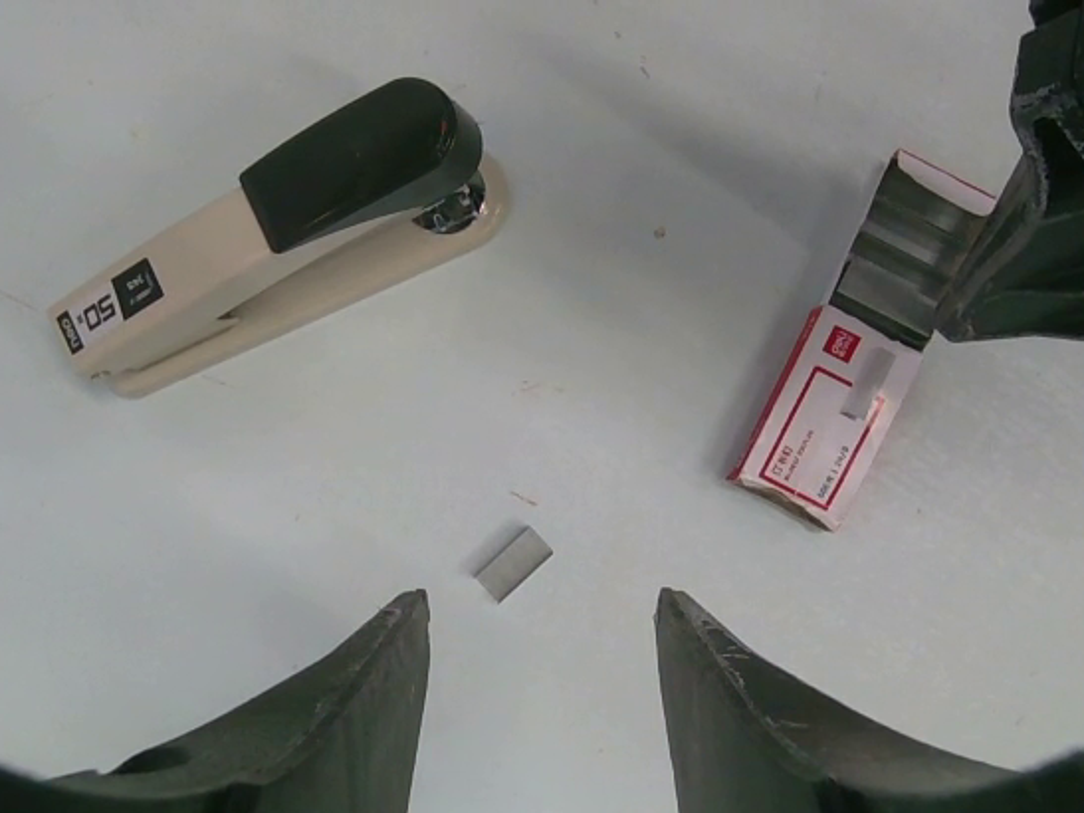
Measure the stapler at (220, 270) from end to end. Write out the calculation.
Physical size ≈ 14.1 cm
Opposite edges: (66, 348), (481, 140)
Size in pixels = √((481 − 66)² + (348 − 140)²) = 464 px
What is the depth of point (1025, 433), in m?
0.27
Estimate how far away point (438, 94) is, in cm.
20.4
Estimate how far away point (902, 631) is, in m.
0.27
